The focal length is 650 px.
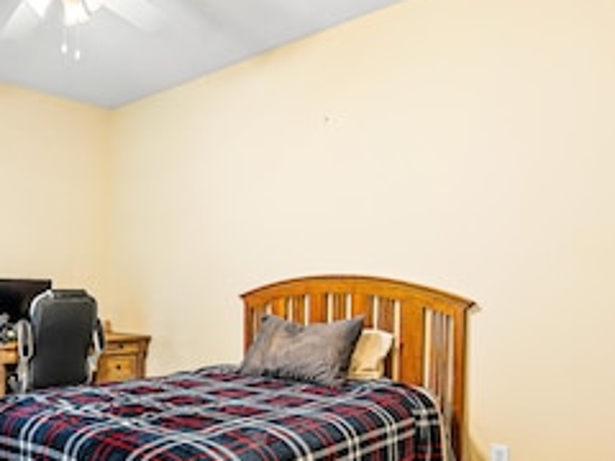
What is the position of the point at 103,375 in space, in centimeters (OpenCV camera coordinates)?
(-150, 106, 448)

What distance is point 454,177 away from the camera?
11.7 ft

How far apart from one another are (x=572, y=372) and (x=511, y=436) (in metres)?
0.42

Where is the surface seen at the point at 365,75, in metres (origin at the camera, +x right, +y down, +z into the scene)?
(0.27, -0.87, 3.91)

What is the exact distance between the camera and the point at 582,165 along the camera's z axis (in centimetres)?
323

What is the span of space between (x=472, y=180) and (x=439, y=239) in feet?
1.09

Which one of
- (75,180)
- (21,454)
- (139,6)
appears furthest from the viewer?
(75,180)

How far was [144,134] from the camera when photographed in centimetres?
509

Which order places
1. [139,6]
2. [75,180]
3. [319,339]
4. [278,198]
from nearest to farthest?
[139,6] < [319,339] < [278,198] < [75,180]

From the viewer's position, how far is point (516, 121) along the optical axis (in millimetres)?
3408

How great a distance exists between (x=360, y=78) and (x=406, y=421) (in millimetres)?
1960

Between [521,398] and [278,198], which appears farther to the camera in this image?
[278,198]

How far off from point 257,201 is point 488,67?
1574 mm

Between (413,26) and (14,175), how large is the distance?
291 centimetres

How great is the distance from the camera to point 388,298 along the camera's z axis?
3.72 m

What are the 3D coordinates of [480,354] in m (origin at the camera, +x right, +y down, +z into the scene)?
(0.79, 0.62, 3.42)

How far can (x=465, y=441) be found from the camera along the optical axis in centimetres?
340

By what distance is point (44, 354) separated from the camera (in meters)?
3.28

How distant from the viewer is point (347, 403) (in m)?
2.87

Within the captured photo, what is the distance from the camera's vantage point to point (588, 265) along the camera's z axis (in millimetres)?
3185

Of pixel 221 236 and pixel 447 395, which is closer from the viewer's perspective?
pixel 447 395

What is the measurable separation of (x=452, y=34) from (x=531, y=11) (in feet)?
1.22
